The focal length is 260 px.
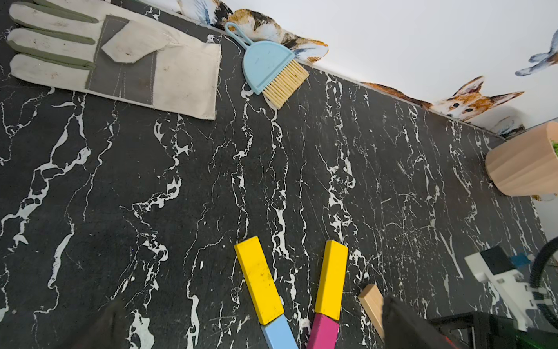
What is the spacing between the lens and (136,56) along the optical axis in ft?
1.091

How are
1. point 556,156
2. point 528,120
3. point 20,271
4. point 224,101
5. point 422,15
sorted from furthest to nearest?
point 528,120, point 556,156, point 422,15, point 224,101, point 20,271

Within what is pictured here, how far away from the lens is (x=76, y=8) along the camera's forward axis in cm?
31.3

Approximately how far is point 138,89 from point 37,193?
15.8 centimetres

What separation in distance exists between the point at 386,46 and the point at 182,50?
36.4cm

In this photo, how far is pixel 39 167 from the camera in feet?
0.843

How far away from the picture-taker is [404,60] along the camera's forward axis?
53.0 cm

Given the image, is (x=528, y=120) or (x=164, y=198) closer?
(x=164, y=198)

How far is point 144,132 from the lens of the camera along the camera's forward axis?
0.317 m

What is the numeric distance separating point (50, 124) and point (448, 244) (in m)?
0.631

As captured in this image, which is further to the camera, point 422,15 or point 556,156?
point 556,156

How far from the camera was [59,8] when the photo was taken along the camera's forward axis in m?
0.304

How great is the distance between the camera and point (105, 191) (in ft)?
0.915

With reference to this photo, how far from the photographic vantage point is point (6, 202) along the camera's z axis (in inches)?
9.30

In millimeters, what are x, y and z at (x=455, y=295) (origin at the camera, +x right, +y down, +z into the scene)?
(293, 189, 478)

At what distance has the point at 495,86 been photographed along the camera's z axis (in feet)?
1.964

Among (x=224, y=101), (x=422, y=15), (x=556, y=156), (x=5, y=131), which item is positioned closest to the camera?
(x=5, y=131)

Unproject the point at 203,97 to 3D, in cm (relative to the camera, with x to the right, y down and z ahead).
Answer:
(-11.0, -10.4, 36.4)

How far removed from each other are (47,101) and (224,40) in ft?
0.849

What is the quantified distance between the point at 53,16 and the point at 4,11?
2.09 inches

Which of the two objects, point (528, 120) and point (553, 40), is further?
point (528, 120)

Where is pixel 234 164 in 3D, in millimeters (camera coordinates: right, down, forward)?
(-64, -14, 361)

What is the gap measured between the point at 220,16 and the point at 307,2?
0.145 metres
